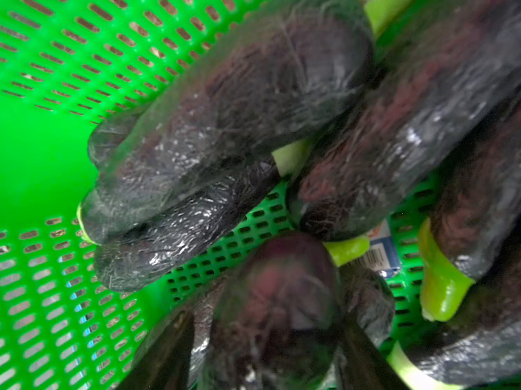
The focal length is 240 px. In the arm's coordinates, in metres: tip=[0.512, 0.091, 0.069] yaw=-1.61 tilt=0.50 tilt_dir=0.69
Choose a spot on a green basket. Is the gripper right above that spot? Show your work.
Green basket: pixel (51, 49)
Where the gripper would land: (261, 320)
Offset right in the image ≈ -0.075 m
Offset up in the image ≈ 0.099 m
Image right, in the arm's axes = (cos(yaw), sin(yaw)) = (cos(-1.61), sin(-1.61)) = (-0.039, -0.999)
Image up, in the arm's axes = (-sin(yaw), cos(yaw)) = (0.999, -0.039)
Move = offset right * image right + offset up * image up = -0.075 * (-0.039, -0.999) + 0.099 * (0.999, -0.039) = (0.102, 0.071) m
Goal = tip + move = (0.512, 0.091) + (0.102, 0.071) = (0.614, 0.162) m
Distance to move = sqrt(0.102^2 + 0.071^2) = 0.124 m
Lined up (within 0.02 m)? 0.124 >= 0.02, so no
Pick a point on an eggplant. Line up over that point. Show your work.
Eggplant: pixel (469, 50)
Where the gripper would land: (261, 320)
Offset right in the image ≈ 0.062 m
Offset up in the image ≈ 0.089 m
Image right, in the arm's axes = (cos(yaw), sin(yaw)) = (cos(-1.61), sin(-1.61)) = (-0.039, -0.999)
Image up, in the arm's axes = (-sin(yaw), cos(yaw)) = (0.999, -0.039)
Move = offset right * image right + offset up * image up = 0.062 * (-0.039, -0.999) + 0.089 * (0.999, -0.039) = (0.086, -0.065) m
Goal = tip + move = (0.512, 0.091) + (0.086, -0.065) = (0.598, 0.026) m
Distance to move = sqrt(0.086^2 + (-0.065)^2) = 0.108 m
Lined up before moving (within 0.02 m)? 0.108 >= 0.02, so no
